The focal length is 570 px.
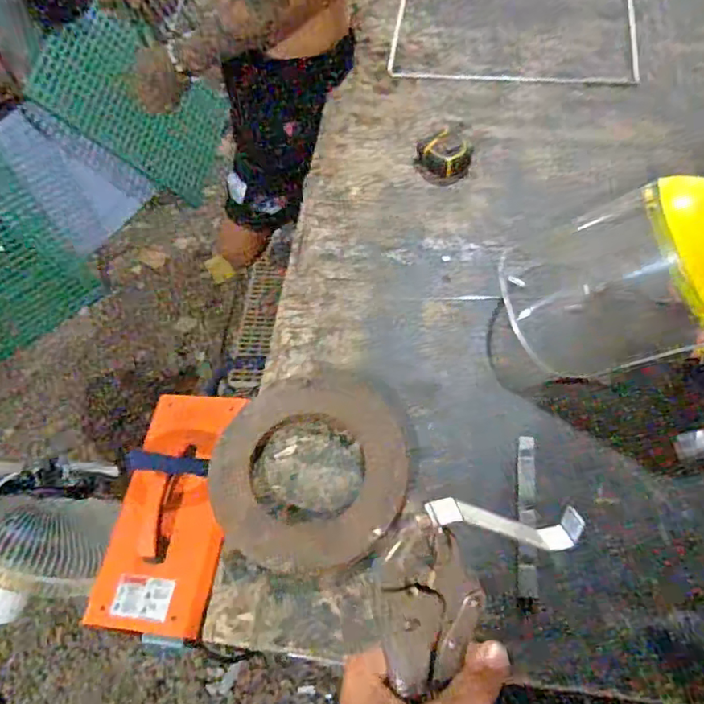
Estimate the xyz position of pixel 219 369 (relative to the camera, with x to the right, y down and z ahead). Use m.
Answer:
(-0.406, 0.059, 1.767)

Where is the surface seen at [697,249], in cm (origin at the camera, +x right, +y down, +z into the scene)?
(37.4, -11.0, 61.8)

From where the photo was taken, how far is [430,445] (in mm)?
706

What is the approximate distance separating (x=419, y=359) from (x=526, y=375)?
142 mm

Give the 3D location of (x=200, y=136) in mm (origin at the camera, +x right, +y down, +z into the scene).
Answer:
(-471, -669, 1842)

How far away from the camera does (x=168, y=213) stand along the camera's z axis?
1.908 m

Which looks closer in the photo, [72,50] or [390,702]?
[390,702]

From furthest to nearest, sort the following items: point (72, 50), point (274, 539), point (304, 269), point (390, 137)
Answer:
point (72, 50) > point (390, 137) > point (304, 269) > point (274, 539)

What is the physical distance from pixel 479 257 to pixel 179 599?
689mm

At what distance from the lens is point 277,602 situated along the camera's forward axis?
2.089 feet

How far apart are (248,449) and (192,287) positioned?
1245 mm

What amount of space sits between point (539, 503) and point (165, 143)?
163.3 centimetres

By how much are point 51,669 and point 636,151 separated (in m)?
1.693

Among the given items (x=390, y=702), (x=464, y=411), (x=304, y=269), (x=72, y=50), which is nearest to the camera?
(x=390, y=702)

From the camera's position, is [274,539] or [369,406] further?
[369,406]

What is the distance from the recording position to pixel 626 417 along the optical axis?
677mm

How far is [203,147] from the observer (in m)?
1.858

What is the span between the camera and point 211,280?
1868mm

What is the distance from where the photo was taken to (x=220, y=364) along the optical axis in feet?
5.824

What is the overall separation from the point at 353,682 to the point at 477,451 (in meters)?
0.426

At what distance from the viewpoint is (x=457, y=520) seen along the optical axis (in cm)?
27.5

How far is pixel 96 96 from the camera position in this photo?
1779mm

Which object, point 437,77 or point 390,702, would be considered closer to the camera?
point 390,702
